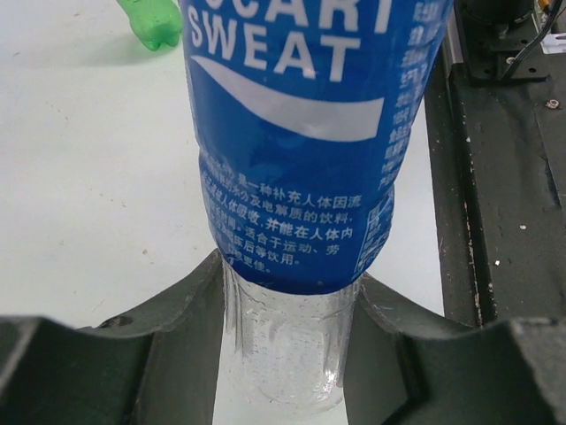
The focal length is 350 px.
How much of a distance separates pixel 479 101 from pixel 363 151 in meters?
0.328

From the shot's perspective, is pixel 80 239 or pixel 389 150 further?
pixel 80 239

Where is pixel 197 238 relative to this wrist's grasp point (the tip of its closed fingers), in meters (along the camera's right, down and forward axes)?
(-0.076, 0.003, 0.155)

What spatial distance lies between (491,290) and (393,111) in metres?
0.242

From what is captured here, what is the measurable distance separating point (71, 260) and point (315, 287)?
303 millimetres

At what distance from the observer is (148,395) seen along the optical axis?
0.061 m

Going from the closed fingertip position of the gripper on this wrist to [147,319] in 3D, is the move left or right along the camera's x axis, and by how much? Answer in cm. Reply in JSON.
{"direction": "left", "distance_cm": 2.9}

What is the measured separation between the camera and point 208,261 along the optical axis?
0.131m

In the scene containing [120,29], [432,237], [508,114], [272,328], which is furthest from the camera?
[120,29]

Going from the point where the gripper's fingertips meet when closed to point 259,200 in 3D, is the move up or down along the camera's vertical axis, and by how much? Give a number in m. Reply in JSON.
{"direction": "up", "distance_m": 0.021}

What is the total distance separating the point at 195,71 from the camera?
0.067 m

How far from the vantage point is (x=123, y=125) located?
0.379 meters

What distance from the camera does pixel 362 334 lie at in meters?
0.091

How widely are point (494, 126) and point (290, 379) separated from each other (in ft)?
0.992

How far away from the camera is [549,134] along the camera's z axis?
0.984 feet

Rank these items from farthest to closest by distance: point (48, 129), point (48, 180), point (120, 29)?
point (120, 29)
point (48, 129)
point (48, 180)

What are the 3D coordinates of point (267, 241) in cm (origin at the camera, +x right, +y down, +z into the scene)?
(-0.4, 0.6, 7.9)

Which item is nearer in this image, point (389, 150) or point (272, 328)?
point (389, 150)

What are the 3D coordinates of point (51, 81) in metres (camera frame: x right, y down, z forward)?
(-0.296, -0.168, 0.432)

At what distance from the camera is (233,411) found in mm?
239

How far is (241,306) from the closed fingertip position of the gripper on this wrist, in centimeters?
4.3

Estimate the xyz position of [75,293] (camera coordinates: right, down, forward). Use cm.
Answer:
(-18.2, 6.8, 29.6)

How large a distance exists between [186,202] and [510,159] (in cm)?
29.0

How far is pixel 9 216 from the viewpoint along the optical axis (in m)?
0.343

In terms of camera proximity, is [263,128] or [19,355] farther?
[263,128]

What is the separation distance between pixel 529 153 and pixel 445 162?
2.68 inches

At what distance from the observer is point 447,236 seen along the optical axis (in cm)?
27.7
